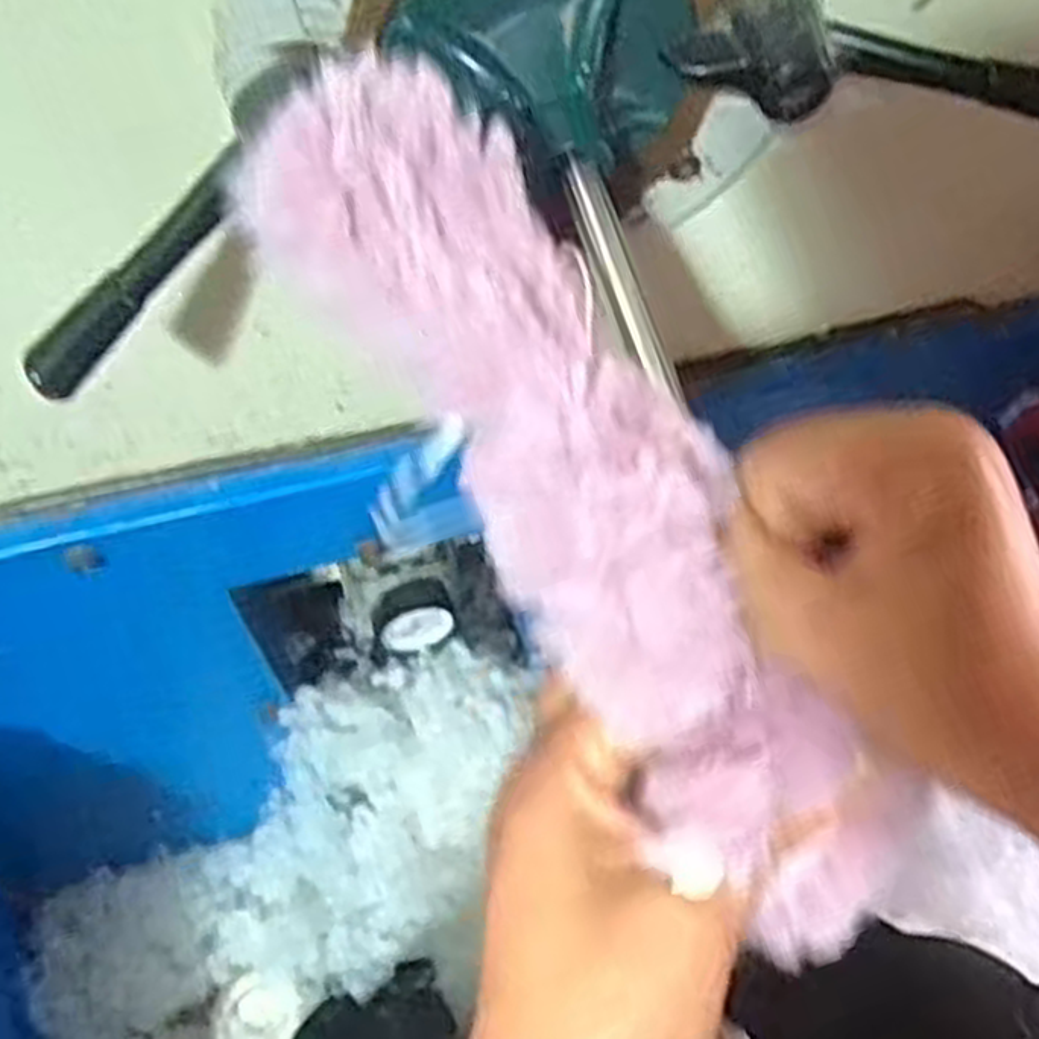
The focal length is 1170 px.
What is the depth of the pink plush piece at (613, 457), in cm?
26.5
